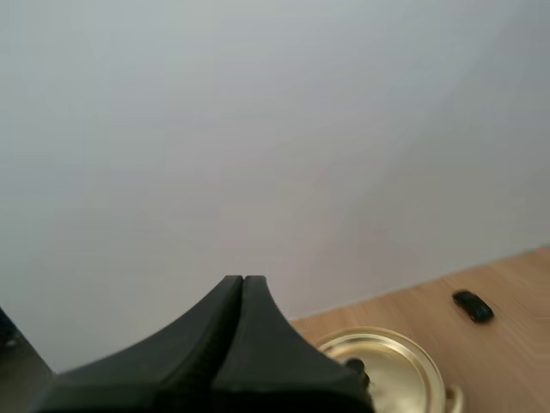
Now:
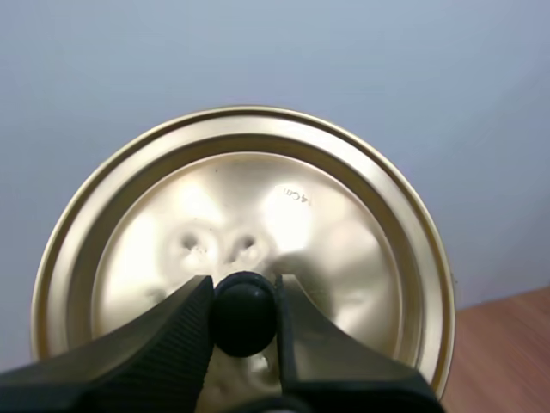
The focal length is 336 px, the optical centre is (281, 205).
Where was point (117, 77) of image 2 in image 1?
[194, 42]
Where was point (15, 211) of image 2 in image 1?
[141, 160]
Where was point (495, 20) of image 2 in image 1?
out of view
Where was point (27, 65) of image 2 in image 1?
[140, 47]
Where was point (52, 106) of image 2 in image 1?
[156, 73]
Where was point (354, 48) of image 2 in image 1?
out of view
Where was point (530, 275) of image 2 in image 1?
out of view
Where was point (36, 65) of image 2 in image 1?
[144, 45]
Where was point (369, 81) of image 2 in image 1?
out of view
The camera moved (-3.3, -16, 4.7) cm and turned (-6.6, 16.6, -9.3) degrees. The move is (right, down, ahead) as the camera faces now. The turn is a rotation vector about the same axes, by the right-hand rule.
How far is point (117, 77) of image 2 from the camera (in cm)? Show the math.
In image 1: (194, 42)
Lens distortion: small
Corrected for the turn = (194, 42) rotated by (6.6, -16.6, 9.3) degrees = (106, -57)
Shift in y = -57 - 77 = -134 px
Pixels from centre = -57 - 205 = -262 px
Depth = (focal length * move down - pixels from centre * move ahead) / shift = (336 * (-16) - (-262) * 4.7) / (-134) = (-5376 - (-1231.4)) / (-134) = -4144.6 / (-134) = 30.9 cm
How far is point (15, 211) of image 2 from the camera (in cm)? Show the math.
In image 1: (141, 160)
Lens distortion: small
Corrected for the turn = (141, 160) rotated by (6.6, -16.6, 9.3) degrees = (16, 71)
Shift in y = 71 - 211 = -140 px
Pixels from centre = 71 - 205 = -134 px
Depth = (focal length * move down - pixels from centre * move ahead) / shift = (336 * (-16) - (-134) * 4.7) / (-140) = (-5376 - (-629.8)) / (-140) = -4746.2 / (-140) = 33.9 cm
